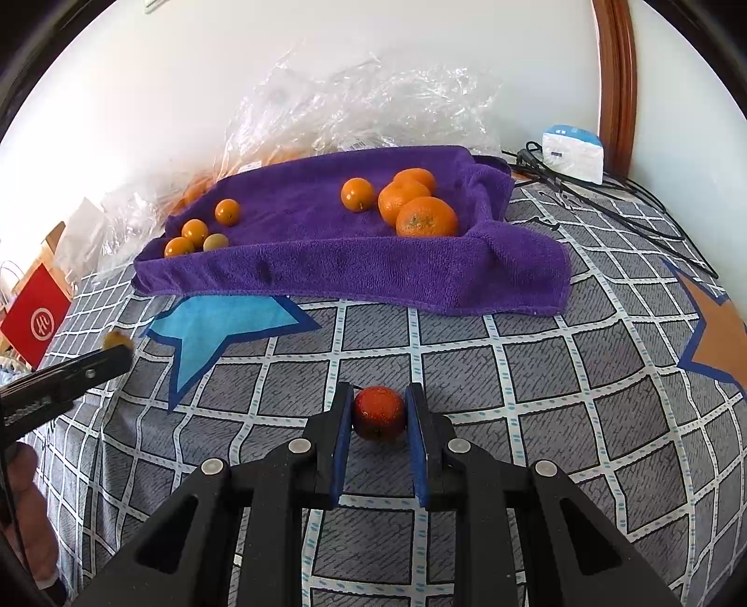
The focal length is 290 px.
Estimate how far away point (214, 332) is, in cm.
17.9
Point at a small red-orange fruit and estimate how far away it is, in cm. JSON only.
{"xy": [378, 412], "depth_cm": 10.3}
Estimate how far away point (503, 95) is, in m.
0.337
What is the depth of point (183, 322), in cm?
19.2
